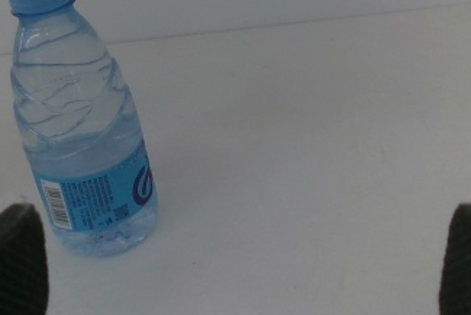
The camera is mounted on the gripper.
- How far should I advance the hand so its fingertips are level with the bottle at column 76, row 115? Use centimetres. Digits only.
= 21.3
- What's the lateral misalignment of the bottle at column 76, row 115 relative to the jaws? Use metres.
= left 0.077
